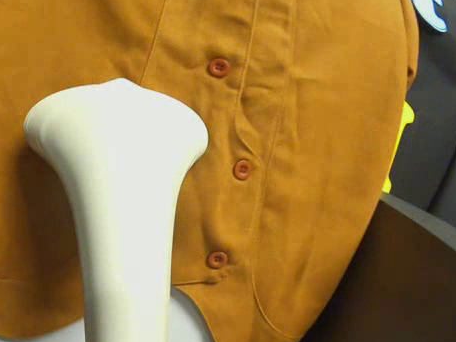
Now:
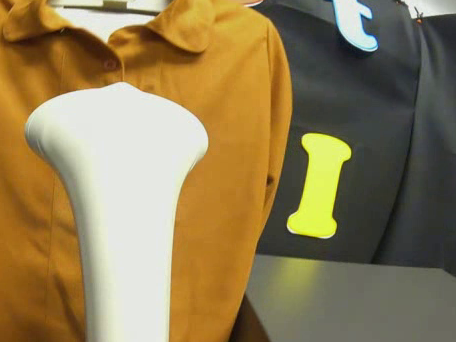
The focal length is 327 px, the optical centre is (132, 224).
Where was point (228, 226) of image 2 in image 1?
[366, 112]
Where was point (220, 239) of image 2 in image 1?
[357, 125]
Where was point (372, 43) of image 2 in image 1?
[442, 25]
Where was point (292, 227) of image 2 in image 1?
hidden
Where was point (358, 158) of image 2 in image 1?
[419, 125]
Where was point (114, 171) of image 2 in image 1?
moved
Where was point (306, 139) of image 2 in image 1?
hidden
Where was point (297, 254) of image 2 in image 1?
hidden
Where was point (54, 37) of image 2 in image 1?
out of view
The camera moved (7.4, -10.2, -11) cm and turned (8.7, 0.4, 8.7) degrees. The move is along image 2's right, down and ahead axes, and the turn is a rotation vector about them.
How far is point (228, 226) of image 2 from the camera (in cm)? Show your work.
Same point in image 1: (366, 112)
Lens distortion: too large to triangulate
Depth by eye ≈ 32.6 cm
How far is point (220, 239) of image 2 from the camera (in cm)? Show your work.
Same point in image 1: (357, 125)
Lens distortion: too large to triangulate
Depth by eye ≈ 32.8 cm
